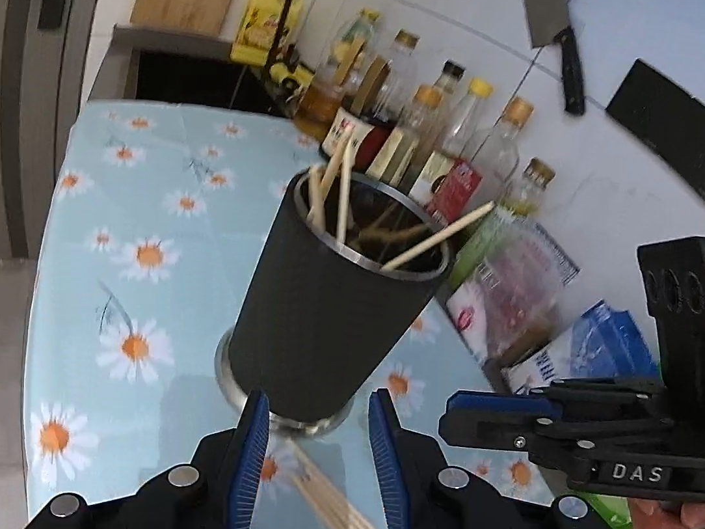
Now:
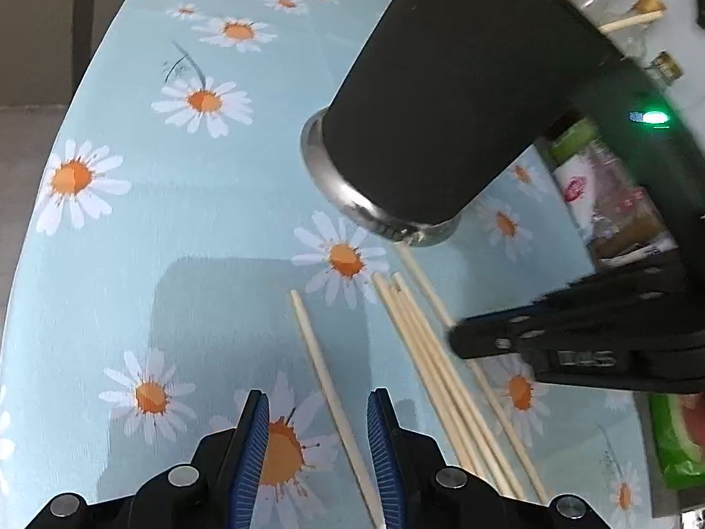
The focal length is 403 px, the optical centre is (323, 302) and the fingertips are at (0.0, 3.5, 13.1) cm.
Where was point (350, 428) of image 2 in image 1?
out of view
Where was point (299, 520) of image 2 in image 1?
out of view
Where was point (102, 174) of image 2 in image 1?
[75, 431]
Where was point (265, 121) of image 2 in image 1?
[183, 358]
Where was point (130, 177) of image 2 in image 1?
[96, 431]
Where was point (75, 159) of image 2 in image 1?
[52, 420]
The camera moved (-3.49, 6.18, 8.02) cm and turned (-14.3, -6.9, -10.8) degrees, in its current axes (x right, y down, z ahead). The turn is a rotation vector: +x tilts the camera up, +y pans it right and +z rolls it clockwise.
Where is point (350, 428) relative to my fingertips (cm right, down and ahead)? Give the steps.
In image 1: out of view, so can't triangulate
Depth by eye ≈ 17.1 cm
Right of the camera ≈ 1.2 cm
Down from the camera ≈ 5.6 cm
From the fingertips = (right, down, depth) - fingertips = (1.2, 5.6, 17.1) - (0.0, 3.5, 13.1) = (1.2, 2.1, 4.0) cm
Would the fingertips close on that exact spot? no
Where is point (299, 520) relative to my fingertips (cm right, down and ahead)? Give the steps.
In image 1: out of view, so can't triangulate
Depth by eye ≈ 14.5 cm
Right of the camera ≈ -1.0 cm
Down from the camera ≈ 8.8 cm
From the fingertips = (right, down, depth) - fingertips = (-1.0, 8.8, 14.5) - (0.0, 3.5, 13.1) = (-1.0, 5.3, 1.4) cm
Would the fingertips close on that exact spot? no
